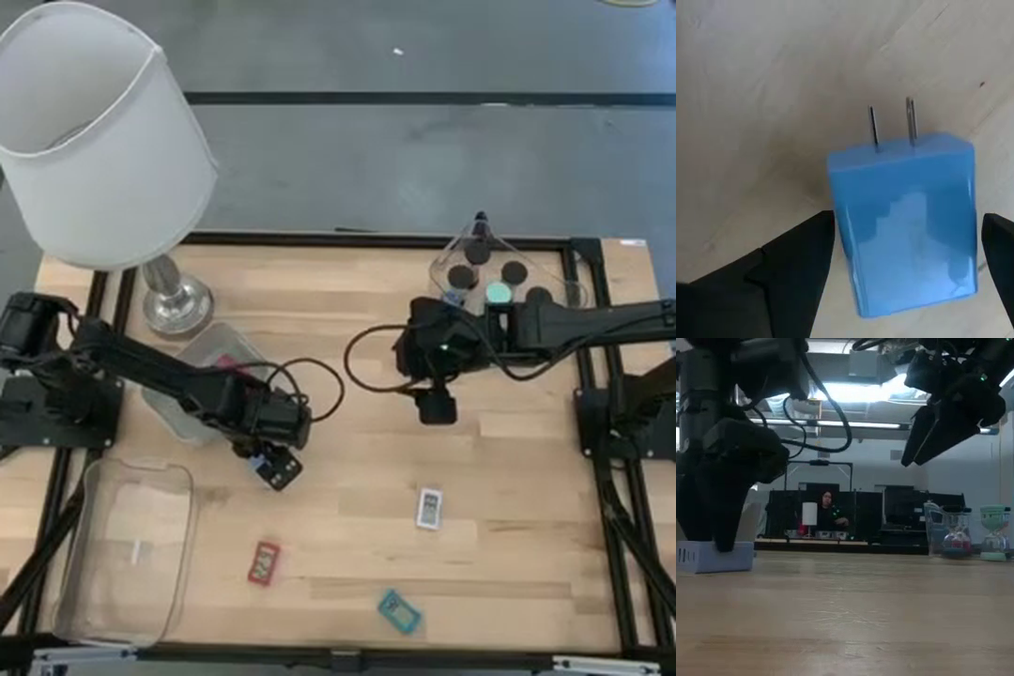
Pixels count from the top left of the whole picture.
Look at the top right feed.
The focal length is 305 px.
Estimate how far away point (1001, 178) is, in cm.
12.4
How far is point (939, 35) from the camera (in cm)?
10.4
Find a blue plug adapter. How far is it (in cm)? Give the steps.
Position in the image: (903, 221)
Opposite edges: (835, 220), (974, 190)
Apparent span = sqrt((974 - 835)^2 + (220 - 190)^2) = 142 px
True span ≈ 4.4 cm
Depth = focal length * true span / apparent span = 305 * 4.4 / 142 = 9.5 cm
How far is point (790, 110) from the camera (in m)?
0.104
